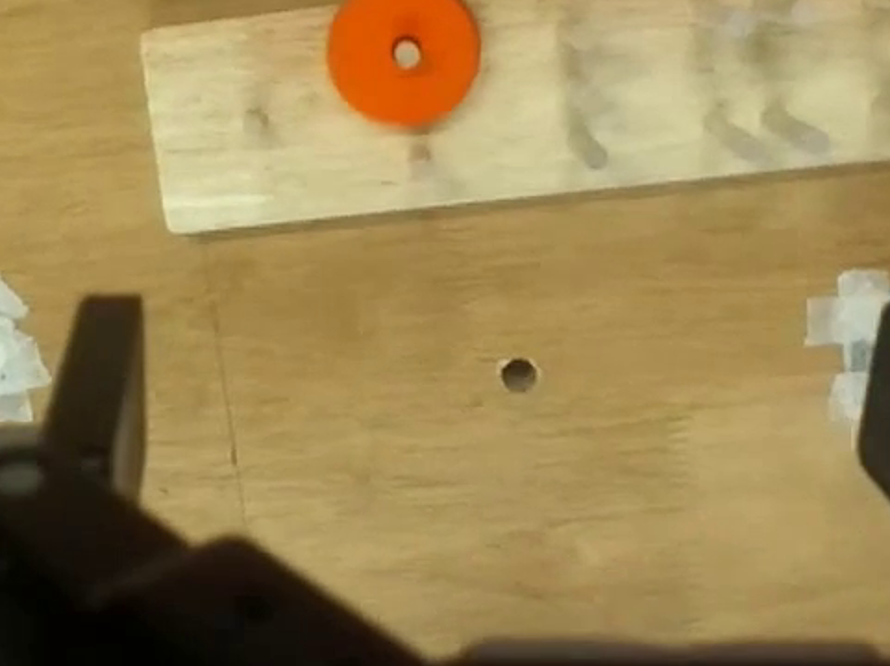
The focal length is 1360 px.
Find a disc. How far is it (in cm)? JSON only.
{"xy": [439, 54], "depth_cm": 33.4}
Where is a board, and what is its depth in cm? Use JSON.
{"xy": [208, 156], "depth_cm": 35.2}
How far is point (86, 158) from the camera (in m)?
0.366
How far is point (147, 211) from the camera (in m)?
0.367
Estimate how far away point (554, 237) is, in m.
0.358
